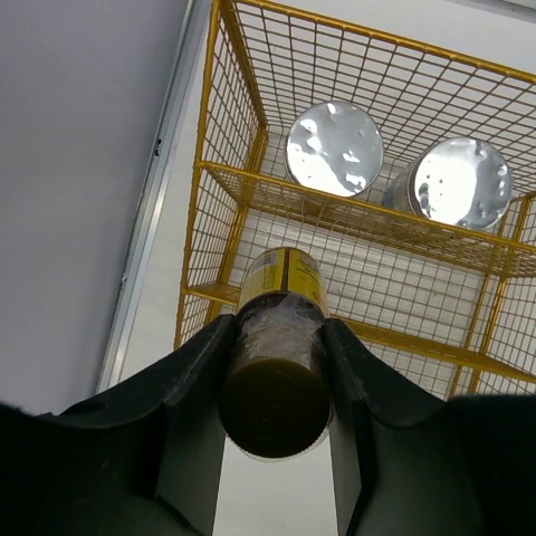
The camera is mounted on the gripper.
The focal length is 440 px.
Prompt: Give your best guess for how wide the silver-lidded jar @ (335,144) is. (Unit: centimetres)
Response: about 5.6 centimetres

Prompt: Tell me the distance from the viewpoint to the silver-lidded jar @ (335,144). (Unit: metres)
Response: about 0.251 metres

